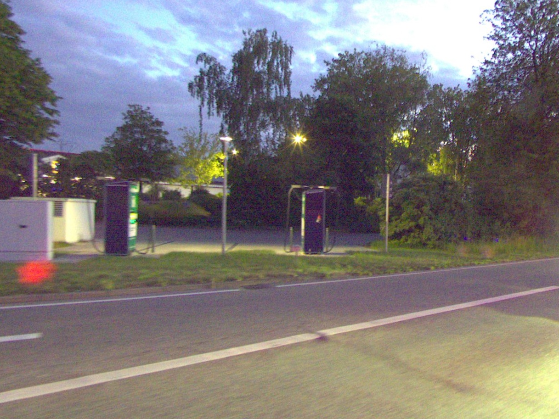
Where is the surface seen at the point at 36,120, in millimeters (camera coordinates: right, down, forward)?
(-10753, -3791, 21678)

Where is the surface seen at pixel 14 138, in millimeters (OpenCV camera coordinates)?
(-12259, -3186, 22798)

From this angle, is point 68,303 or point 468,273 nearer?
point 68,303

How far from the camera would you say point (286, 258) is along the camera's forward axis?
1422 cm

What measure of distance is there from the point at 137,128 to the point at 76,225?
26.1 metres

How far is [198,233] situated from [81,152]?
12478 millimetres

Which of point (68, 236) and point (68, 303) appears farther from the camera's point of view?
point (68, 236)

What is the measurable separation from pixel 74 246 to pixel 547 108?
89.9 ft

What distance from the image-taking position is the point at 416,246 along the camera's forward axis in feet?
65.3

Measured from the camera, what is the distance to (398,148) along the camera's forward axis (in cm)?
3712

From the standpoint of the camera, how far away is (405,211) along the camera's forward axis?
20.1 meters

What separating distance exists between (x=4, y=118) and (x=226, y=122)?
1651cm

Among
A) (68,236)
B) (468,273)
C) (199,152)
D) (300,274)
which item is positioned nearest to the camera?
(300,274)

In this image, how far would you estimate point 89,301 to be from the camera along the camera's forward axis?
817 cm

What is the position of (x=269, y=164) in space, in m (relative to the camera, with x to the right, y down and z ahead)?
(-0.64, -3.08, 32.96)

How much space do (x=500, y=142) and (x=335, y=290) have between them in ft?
91.9

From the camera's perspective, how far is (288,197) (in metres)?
33.0

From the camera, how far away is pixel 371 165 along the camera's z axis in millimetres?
33917

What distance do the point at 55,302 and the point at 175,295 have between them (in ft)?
6.25

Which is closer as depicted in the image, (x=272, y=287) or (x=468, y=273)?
(x=272, y=287)

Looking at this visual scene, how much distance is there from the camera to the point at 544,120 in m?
26.2

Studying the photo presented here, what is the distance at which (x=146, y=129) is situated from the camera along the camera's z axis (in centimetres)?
4680

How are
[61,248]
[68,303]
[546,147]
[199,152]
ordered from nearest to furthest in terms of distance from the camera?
[68,303] < [61,248] < [546,147] < [199,152]
